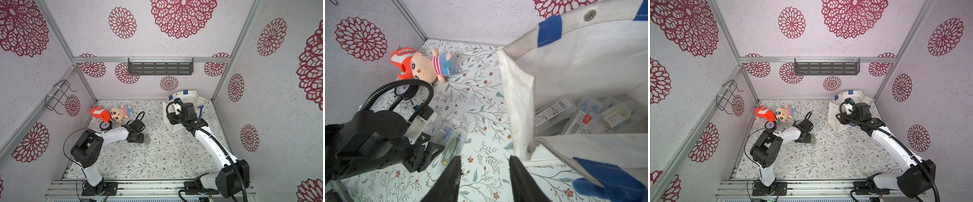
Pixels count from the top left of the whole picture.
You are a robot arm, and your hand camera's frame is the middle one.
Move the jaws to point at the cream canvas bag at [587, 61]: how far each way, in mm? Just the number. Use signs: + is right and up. (209, 48)
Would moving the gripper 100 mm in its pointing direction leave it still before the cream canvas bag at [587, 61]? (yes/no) yes
